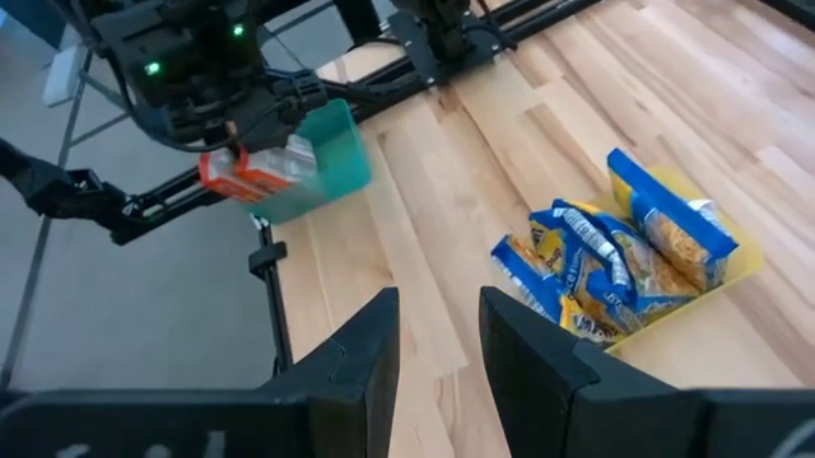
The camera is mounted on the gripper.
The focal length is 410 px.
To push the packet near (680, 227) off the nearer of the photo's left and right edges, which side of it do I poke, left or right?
Left.
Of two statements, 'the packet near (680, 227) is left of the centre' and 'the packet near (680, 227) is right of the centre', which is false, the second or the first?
The first.
